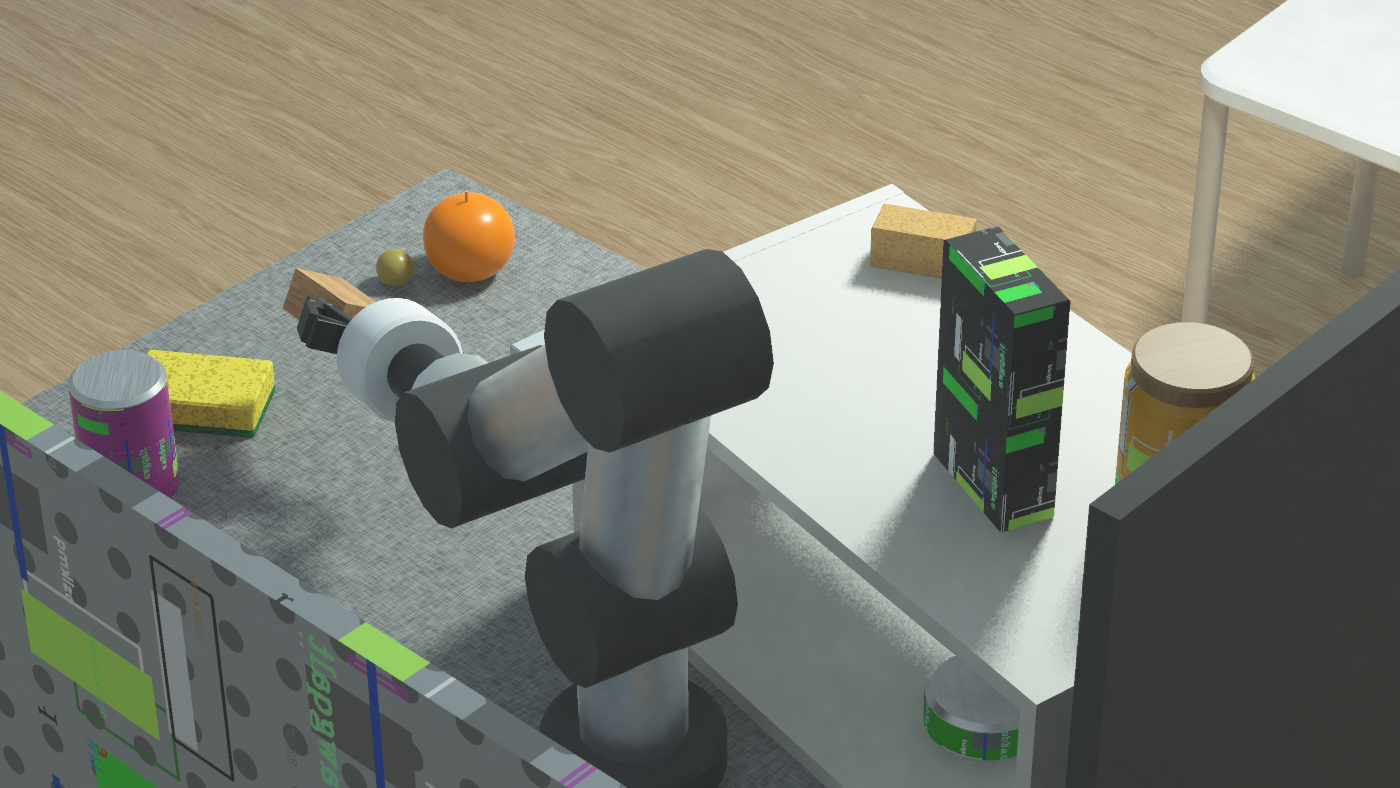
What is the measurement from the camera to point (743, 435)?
7.433ft

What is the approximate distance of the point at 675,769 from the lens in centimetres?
227.2

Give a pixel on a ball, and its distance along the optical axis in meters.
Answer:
(394, 267), 2.785 meters

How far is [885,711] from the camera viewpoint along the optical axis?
2.35m

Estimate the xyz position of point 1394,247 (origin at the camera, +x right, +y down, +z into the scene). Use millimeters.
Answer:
(863, -182, 4142)

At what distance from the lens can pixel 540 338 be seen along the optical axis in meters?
2.65

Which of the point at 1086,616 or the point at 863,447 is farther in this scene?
the point at 863,447

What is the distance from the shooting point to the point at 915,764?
2.31 metres

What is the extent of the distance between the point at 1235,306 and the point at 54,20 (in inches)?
66.68

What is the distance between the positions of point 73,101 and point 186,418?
1.90 m

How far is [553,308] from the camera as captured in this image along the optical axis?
6.764ft

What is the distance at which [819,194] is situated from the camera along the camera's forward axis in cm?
424.4

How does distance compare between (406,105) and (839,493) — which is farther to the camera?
(406,105)

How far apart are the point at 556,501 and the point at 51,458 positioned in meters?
0.73

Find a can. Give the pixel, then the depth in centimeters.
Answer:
(969, 714), 229.5 centimeters

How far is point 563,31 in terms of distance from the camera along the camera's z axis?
457.9cm

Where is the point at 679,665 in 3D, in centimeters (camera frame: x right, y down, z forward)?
(-1.4, 18.3, 224.9)

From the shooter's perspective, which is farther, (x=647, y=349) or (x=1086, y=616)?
(x=647, y=349)

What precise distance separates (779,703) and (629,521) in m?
0.28
